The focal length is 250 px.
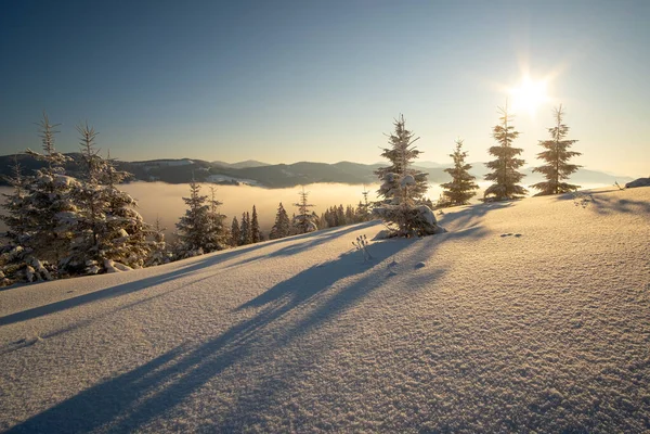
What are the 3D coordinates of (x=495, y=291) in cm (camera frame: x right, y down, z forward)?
(223, 97, 327)

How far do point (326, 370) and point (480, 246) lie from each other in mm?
4560

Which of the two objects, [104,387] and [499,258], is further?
[499,258]

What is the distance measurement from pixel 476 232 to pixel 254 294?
19.2 feet

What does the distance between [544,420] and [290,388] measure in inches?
71.0

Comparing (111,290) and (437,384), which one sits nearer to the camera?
(437,384)

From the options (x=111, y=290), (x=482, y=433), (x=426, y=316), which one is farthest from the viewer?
(x=111, y=290)

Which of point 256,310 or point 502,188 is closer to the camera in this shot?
point 256,310

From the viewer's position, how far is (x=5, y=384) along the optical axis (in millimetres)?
2691

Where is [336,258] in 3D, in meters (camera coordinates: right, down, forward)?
(0.29, 1.07, 6.40)

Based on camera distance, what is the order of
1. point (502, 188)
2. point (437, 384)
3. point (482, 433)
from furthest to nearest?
point (502, 188) > point (437, 384) > point (482, 433)

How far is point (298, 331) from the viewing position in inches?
122

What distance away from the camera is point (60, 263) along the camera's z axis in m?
12.8

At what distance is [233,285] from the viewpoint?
16.9ft

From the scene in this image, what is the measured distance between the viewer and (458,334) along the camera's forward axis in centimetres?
254

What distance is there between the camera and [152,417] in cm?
204

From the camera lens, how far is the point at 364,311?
10.9 feet

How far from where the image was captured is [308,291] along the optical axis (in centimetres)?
442

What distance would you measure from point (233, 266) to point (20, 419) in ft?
16.6

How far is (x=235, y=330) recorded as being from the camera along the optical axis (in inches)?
130

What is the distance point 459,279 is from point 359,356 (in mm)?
2244

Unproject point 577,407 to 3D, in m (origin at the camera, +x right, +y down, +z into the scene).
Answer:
(1.64, 1.23, 1.62)

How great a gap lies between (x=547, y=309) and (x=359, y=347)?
2057 millimetres
